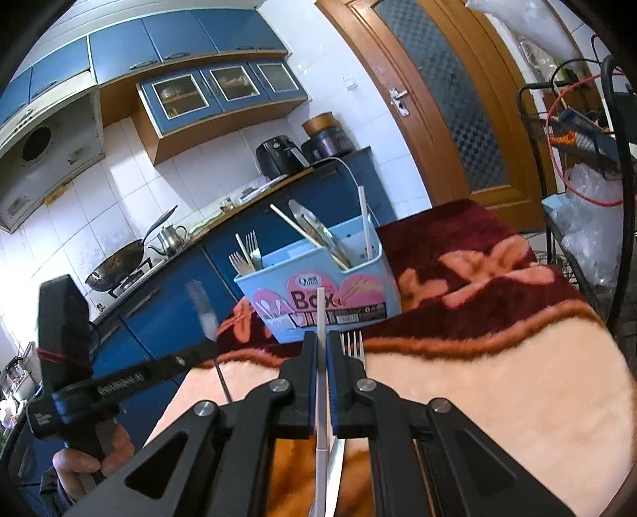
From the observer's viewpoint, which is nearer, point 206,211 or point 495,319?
point 495,319

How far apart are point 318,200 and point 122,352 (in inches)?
41.79

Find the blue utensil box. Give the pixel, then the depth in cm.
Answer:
(278, 284), 28.9 cm

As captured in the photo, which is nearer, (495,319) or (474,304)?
(495,319)

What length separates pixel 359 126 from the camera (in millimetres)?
1385

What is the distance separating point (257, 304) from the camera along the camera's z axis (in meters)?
0.321

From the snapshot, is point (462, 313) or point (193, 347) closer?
point (193, 347)

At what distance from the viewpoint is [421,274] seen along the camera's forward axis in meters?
0.317

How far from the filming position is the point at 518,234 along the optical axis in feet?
0.853

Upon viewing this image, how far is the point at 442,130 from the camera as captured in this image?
1036 millimetres

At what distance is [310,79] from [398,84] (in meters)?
0.679

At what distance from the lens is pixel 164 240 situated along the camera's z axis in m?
1.036

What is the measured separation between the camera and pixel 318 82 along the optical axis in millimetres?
1297

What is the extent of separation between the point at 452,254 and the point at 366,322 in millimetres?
163

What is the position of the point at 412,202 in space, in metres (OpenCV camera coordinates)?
(0.631, -0.503, 1.520)

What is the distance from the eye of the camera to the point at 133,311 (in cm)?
61.1

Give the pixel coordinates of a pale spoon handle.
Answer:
[321,358]

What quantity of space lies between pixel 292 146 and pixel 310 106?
516 mm

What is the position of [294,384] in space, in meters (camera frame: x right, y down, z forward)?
(-0.009, 0.040, 0.084)

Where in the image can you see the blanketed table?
[518,398]
